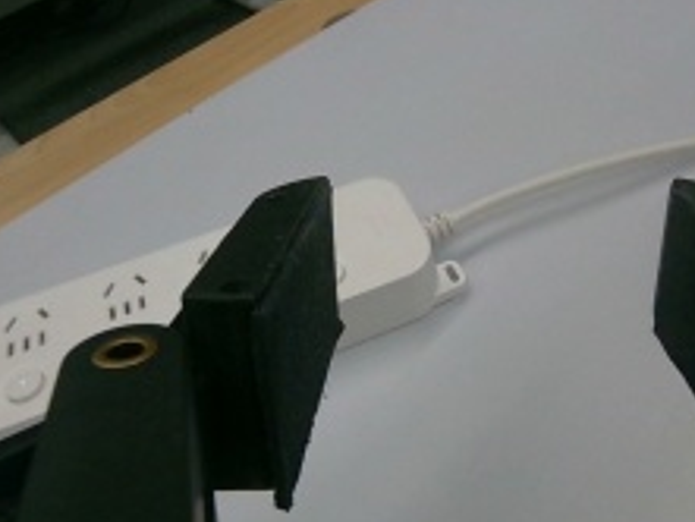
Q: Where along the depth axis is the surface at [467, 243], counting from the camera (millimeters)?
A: 333 mm
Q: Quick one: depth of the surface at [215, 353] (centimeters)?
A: 8.3 cm
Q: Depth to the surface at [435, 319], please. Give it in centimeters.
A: 30.7 cm
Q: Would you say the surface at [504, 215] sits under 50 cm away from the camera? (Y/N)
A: Y
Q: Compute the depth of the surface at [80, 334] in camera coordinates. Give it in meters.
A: 0.302 m
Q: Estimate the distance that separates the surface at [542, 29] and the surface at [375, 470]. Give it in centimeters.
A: 31.9 cm
